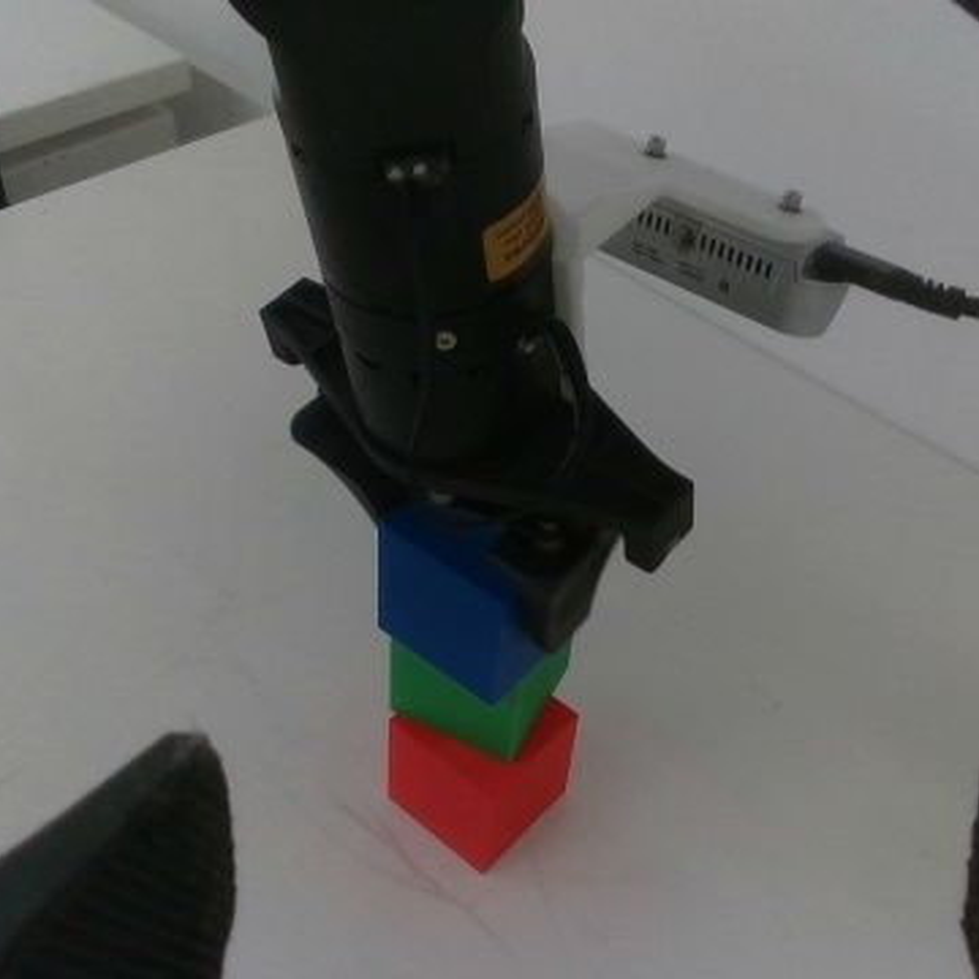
What distance is the green cube from the robot's fingertips, in cm? Answer: ~30.6 centimetres.
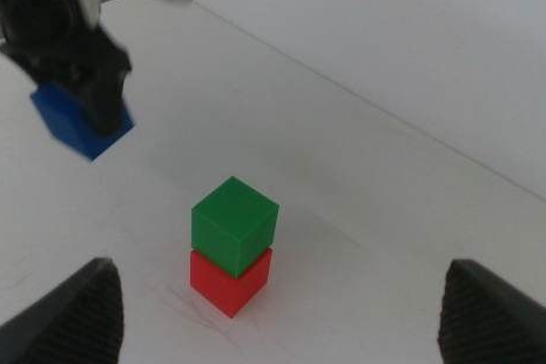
What distance is the green cube near <235, 216> from the robot's fingertips, in cm? Answer: ~29.2 centimetres.
